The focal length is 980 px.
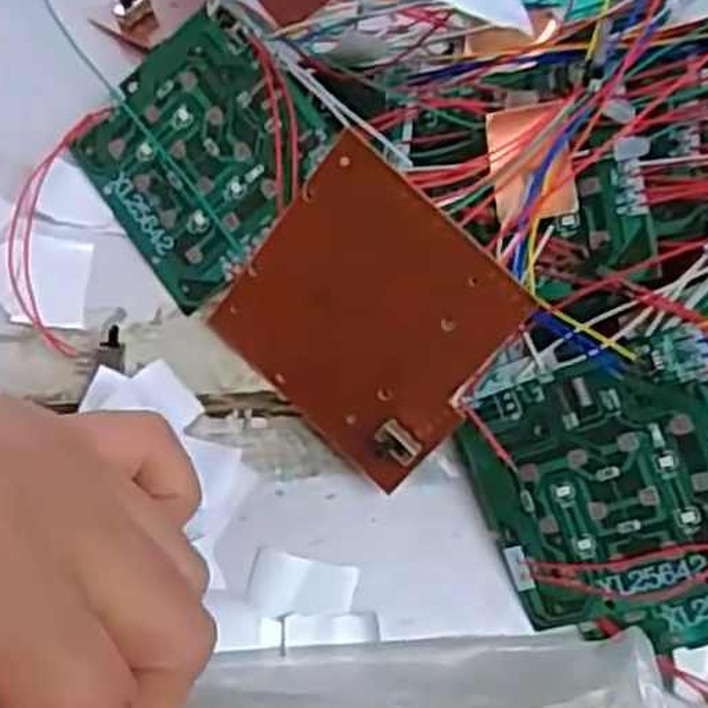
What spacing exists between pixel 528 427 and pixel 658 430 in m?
0.035

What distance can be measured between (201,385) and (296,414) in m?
0.032

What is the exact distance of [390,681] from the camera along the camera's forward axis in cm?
24.7

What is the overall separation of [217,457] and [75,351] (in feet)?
0.170

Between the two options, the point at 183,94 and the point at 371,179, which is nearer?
the point at 371,179

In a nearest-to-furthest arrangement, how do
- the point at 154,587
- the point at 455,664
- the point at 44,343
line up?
1. the point at 154,587
2. the point at 455,664
3. the point at 44,343

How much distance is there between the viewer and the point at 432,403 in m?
0.270

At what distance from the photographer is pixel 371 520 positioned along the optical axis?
29.1cm

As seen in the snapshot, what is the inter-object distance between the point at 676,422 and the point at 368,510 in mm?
91

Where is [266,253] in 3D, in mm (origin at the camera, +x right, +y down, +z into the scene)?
(-25, -28, 277)

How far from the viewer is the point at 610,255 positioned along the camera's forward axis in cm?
26.4

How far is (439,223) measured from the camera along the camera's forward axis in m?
0.254

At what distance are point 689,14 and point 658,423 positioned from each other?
107 mm

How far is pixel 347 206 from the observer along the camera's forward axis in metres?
0.262

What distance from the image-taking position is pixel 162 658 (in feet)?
0.644

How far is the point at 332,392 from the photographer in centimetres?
28.0

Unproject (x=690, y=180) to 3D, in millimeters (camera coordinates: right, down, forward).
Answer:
(86, -44, 256)

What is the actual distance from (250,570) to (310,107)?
13.6 cm

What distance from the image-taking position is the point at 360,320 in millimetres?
271

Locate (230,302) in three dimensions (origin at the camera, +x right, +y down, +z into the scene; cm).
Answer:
(-3.6, -1.5, 28.7)

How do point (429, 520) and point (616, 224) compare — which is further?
point (429, 520)

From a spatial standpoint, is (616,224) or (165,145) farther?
(165,145)

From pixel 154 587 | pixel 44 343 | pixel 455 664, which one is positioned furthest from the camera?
pixel 44 343
